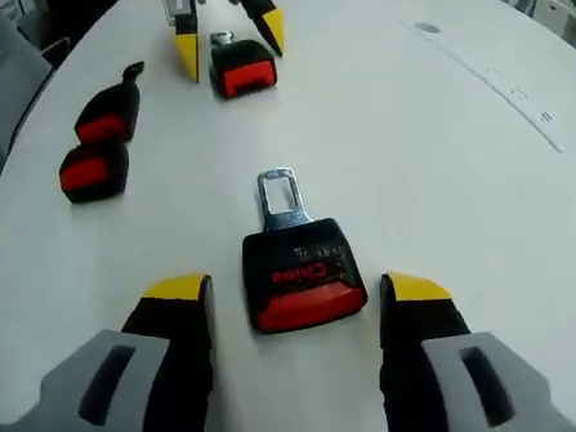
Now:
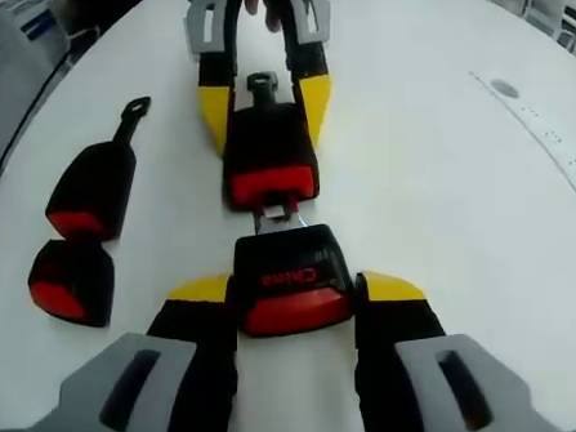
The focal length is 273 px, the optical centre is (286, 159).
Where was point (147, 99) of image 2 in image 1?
[141, 63]
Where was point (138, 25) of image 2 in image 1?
[117, 22]
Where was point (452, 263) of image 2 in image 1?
[370, 117]
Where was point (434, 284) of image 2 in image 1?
[357, 127]
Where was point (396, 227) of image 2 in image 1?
[325, 101]
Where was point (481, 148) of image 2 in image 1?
[395, 60]
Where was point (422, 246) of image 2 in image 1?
[345, 109]
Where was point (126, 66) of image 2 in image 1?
[116, 49]
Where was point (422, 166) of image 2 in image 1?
[344, 71]
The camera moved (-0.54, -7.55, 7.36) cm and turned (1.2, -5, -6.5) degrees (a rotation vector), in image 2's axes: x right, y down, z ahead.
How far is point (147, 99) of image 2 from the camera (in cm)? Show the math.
Match in image 1: (141, 63)
Lens distortion: too large to triangulate
Estimated depth ≈ 23.9 cm
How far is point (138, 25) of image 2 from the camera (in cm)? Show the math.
Match in image 1: (117, 22)
Lens distortion: too large to triangulate
Estimated depth ≈ 47.9 cm
